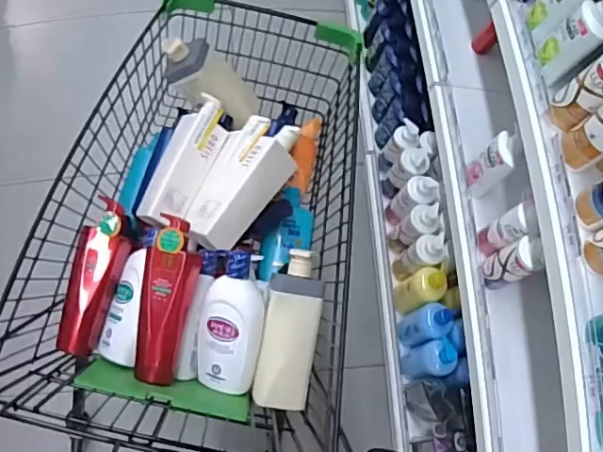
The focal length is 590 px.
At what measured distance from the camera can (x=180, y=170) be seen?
37.96 inches

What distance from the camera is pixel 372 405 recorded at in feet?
4.78

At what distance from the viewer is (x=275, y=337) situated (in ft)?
2.81

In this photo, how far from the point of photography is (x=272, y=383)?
847mm

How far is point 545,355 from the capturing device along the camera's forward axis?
43.88 inches

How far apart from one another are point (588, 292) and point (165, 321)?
0.62 metres

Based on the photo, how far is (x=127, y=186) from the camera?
106.0cm

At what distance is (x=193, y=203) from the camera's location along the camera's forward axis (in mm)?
961

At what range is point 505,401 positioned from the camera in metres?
1.04

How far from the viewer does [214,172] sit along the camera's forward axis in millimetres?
984

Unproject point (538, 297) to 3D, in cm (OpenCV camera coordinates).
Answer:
(49.1, 13.7, 113.8)

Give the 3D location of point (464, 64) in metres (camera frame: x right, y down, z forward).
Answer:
(0.367, -0.392, 1.297)

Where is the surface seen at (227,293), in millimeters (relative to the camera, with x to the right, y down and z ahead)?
(-110, 98, 857)
